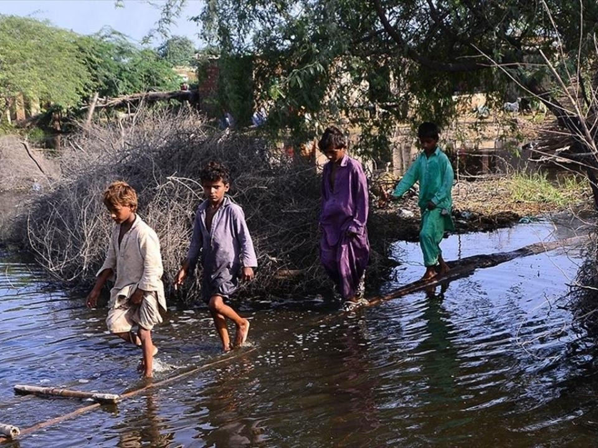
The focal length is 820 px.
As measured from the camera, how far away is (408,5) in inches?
392

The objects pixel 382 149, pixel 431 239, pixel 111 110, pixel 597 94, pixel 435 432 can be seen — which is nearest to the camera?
pixel 435 432

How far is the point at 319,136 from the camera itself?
9750mm

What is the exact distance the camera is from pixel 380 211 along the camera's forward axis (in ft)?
36.0

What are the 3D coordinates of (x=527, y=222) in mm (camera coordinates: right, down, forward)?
(3948, -27, 14248)

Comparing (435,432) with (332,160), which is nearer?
(435,432)

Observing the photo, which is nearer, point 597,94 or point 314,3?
point 597,94

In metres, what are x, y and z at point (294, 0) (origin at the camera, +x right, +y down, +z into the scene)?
(-0.05, -2.59, 9.46)

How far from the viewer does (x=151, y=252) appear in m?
6.27

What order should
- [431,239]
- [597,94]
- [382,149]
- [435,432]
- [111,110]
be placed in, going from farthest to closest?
[111,110] → [382,149] → [431,239] → [597,94] → [435,432]

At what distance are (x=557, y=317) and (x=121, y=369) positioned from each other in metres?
4.04

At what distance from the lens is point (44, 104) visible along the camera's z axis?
39.0 m

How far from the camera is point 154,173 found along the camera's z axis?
9957 mm

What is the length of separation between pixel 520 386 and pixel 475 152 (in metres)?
15.9

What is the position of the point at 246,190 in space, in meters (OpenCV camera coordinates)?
(-0.61, -0.40, 9.60)

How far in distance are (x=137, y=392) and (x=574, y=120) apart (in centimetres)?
526

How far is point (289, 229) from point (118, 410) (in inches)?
164

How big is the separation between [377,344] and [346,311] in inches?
43.5

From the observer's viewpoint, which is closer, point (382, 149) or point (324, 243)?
point (324, 243)

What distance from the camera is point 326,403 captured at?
19.1 feet

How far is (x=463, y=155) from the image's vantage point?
68.5ft

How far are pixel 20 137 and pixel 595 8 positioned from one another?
2725 cm

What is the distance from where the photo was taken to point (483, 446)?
16.2 feet
